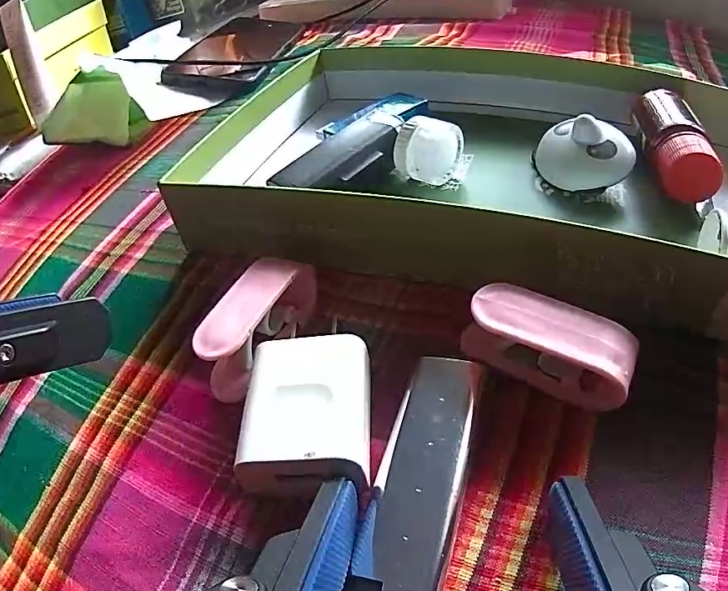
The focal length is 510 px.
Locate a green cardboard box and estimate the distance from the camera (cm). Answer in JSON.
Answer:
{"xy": [452, 236], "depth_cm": 15.2}

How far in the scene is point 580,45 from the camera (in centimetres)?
34.8

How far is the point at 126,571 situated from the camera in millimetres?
118

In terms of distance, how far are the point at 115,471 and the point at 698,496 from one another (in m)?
0.171

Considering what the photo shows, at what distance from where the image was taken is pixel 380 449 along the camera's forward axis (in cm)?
13.4

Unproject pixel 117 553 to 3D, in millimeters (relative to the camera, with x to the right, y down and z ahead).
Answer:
(-74, 70, 122)

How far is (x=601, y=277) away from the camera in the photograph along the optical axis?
140mm

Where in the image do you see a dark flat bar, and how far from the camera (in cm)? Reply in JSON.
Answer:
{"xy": [423, 494], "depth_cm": 11.1}

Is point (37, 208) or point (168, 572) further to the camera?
point (37, 208)

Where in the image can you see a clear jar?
(431, 150)

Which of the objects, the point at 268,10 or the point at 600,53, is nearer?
the point at 600,53

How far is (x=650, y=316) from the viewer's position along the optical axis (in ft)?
0.466

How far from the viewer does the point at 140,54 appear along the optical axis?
0.341 m

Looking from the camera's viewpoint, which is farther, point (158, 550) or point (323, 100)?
point (323, 100)

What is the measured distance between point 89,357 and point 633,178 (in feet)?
0.722

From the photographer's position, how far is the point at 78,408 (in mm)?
164

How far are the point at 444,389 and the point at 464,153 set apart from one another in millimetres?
135

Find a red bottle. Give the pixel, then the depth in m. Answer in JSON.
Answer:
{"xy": [679, 146], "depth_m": 0.171}

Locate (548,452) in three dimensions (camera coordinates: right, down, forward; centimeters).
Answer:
(4.8, 4.1, 12.4)

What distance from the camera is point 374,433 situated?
0.452 ft

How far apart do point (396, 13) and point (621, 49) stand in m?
0.210

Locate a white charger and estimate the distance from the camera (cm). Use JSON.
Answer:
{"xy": [306, 411], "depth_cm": 12.3}

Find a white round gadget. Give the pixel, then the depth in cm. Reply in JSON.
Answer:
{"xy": [585, 152], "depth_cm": 19.0}
